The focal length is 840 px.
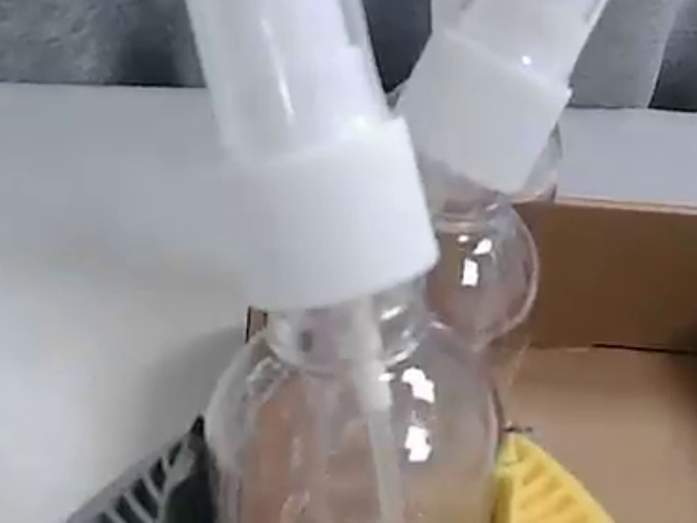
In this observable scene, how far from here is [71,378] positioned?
263 millimetres

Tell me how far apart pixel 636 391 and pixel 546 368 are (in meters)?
0.031

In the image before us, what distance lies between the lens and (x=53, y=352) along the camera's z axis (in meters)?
0.272

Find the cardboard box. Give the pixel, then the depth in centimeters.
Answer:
[682,282], 28.7 centimeters

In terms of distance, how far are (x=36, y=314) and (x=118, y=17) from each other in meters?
0.174

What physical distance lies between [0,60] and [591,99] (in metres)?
0.295

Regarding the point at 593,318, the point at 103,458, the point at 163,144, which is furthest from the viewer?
the point at 163,144

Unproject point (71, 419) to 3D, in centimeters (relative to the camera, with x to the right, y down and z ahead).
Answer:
(-8.4, 4.8, 25.0)

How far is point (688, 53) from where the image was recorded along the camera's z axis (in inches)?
17.09

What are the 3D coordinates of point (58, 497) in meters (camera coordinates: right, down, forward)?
(-0.081, 0.066, 0.227)

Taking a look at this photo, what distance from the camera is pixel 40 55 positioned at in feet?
1.350

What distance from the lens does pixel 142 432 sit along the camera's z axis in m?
0.249

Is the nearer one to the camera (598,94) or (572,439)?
(572,439)

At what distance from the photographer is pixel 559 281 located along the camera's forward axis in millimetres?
286

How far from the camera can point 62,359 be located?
0.269 metres

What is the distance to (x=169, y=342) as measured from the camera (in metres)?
0.282

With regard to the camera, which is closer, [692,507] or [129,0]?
[692,507]

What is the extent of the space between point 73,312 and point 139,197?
7.8 centimetres
